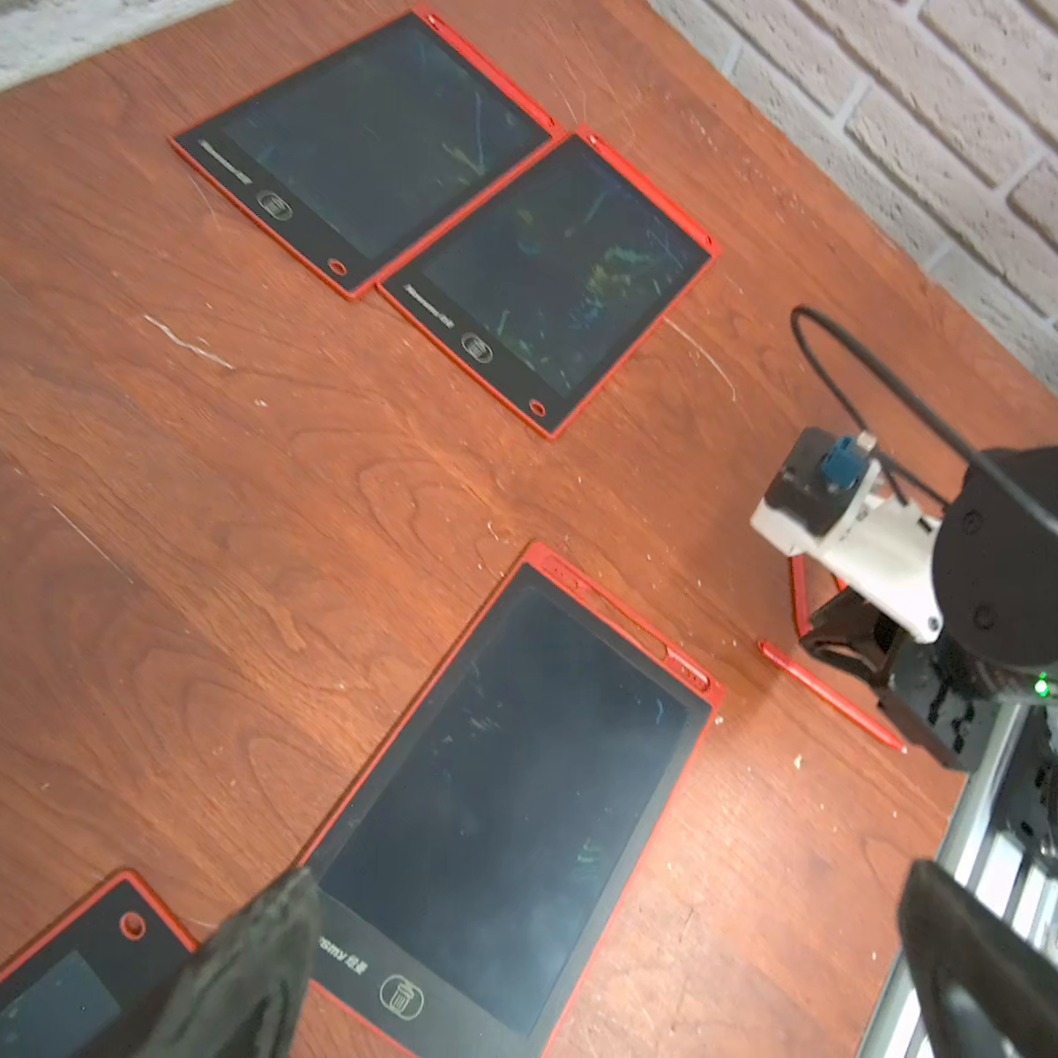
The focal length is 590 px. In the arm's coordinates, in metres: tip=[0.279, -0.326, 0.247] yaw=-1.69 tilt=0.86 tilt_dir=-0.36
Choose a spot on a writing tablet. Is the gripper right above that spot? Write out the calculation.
Writing tablet: pixel (472, 857)
Going straight down, the gripper lands at: (496, 812)
Gap right in the image: about -0.011 m
Gap up in the image: about -0.018 m
Image right, in the arm's axes = (cos(yaw), sin(yaw)) = (cos(-1.69), sin(-1.69)) = (-0.119, -0.993)
Image up, in the arm's axes = (-sin(yaw), cos(yaw)) = (0.993, -0.119)
Move = gap right * image right + gap up * image up = -0.011 * (-0.119, -0.993) + (-0.018) * (0.993, -0.119) = (-0.017, 0.013) m
Target = tip + move = (0.279, -0.326) + (-0.017, 0.013) = (0.262, -0.313) m
Length of the move = sqrt((-0.017)^2 + 0.013^2) = 0.021 m
Lined up (within 0.02 m)? 0.021 >= 0.02, so no
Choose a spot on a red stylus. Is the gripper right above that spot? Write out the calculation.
Red stylus: pixel (778, 655)
Going straight down, the gripper lands at: (496, 812)
Gap right in the image: about 0.166 m
Gap up in the image: about 0.082 m
Image right, in the arm's axes = (cos(yaw), sin(yaw)) = (cos(-1.69), sin(-1.69)) = (-0.119, -0.993)
Image up, in the arm's axes = (-sin(yaw), cos(yaw)) = (0.993, -0.119)
Move = gap right * image right + gap up * image up = 0.166 * (-0.119, -0.993) + 0.082 * (0.993, -0.119) = (0.062, -0.175) m
Target = tip + move = (0.279, -0.326) + (0.062, -0.175) = (0.341, -0.501) m
Length of the move = sqrt(0.062^2 + (-0.175)^2) = 0.186 m
Lined up (within 0.02 m)? 0.186 >= 0.02, so no
